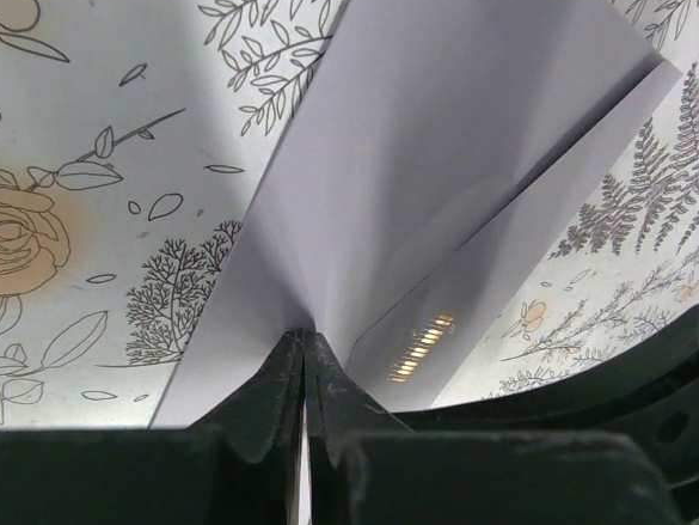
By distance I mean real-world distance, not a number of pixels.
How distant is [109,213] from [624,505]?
0.331ft

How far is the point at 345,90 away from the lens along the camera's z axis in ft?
0.37

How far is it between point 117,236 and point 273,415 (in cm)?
5.5

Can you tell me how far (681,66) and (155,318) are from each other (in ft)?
0.56

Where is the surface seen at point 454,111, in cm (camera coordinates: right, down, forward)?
(2.6, -3.7, 13.1)

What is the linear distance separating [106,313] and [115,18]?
64mm

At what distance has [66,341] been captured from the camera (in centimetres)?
11.5

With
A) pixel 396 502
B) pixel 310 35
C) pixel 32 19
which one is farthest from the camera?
pixel 310 35

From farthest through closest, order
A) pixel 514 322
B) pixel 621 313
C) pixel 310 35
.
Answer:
pixel 621 313, pixel 514 322, pixel 310 35

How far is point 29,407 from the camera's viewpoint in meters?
0.12

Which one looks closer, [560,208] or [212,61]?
[212,61]

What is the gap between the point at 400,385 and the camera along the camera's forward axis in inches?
7.47

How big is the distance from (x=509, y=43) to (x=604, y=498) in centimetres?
11.9

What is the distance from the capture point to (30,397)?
119mm

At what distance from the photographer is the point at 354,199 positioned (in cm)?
13.2

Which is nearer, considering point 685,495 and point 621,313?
point 685,495

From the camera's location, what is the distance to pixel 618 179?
0.18m

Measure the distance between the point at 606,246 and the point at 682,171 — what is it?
0.121ft

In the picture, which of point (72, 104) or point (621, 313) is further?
point (621, 313)

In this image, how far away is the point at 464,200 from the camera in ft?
0.49

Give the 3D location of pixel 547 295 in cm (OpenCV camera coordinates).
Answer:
(7.6, 1.3, 20.4)

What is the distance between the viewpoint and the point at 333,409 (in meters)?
0.09

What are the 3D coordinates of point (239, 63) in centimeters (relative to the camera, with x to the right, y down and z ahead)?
(-2.2, -3.9, 10.0)
